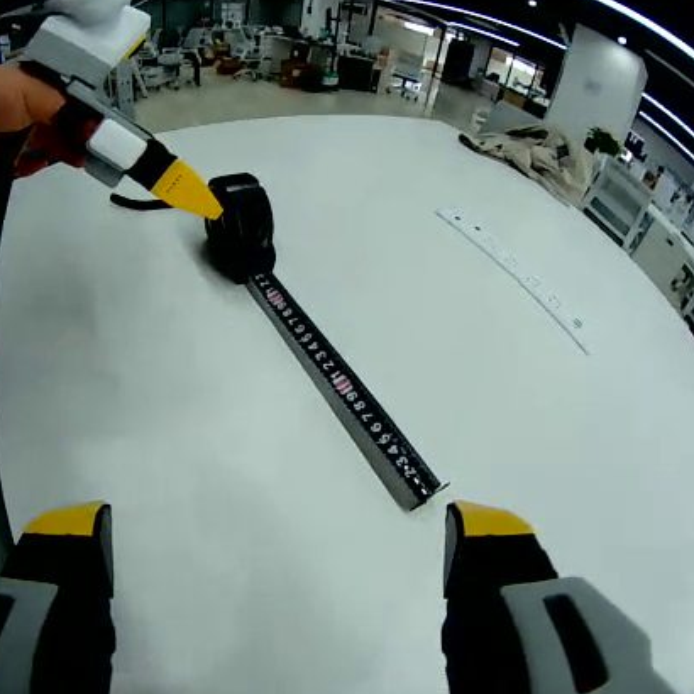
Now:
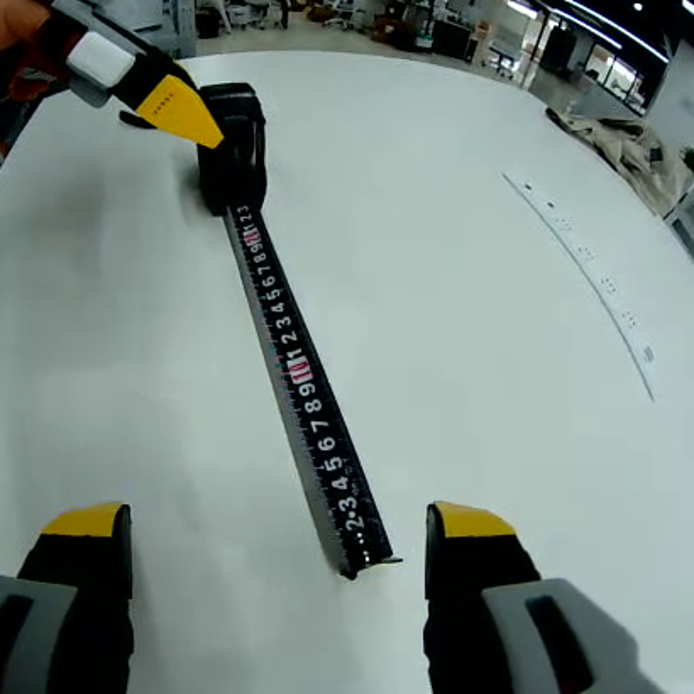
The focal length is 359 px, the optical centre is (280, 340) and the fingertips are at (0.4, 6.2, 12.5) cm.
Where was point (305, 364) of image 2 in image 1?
[346, 381]
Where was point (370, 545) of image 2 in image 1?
[425, 483]
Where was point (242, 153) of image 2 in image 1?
[249, 230]
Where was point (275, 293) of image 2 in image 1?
[307, 336]
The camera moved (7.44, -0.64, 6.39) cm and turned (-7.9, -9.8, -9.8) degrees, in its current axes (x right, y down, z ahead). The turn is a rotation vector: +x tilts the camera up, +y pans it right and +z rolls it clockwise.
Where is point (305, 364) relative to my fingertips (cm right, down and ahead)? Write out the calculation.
Match in image 1: (346, 381)
Lens distortion: small
Without the rotation = (346, 381) rotated by (7.9, 9.8, 9.8) degrees = (407, 349)
Parallax in x = 407 - 305 = 102 px
Pixels from centre = 407 - 280 = 127 px
Depth = (focal length * move right - pixels from centre * move ahead) / parallax = (359 * 7.44 - 127 * 6.39) / 102 = (2670.96 - 811.53) / 102 = 1859.43 / 102 = 18.2 cm
Right of the camera = (x - centre x) * depth / focal length = (305 - 280) * 18.2 / 359 = 1.3 cm
Down from the camera = (y - centre y) * depth / focal length = (364 - 340) * 18.2 / 359 = 1.2 cm
Offset = (right, down, depth) - fingertips = (1.3, 1.2, 18.2) - (0.4, 6.2, 12.5) = (0.9, -5.0, 5.7) cm
Is that point where the fingertips would close? no
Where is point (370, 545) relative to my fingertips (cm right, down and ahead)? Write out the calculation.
Match in image 1: (425, 483)
Lens distortion: too large to triangulate
Depth: about 13.4 cm
Right of the camera: about 3.9 cm
Down from the camera: about 8.9 cm
Offset = (right, down, depth) - fingertips = (3.9, 8.9, 13.4) - (0.4, 6.2, 12.5) = (3.5, 2.7, 0.9) cm
Is that point where the fingertips would close? no
